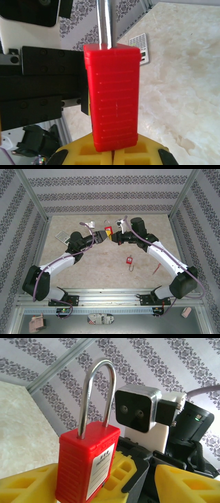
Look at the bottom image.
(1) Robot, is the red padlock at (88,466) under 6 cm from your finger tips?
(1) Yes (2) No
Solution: 1
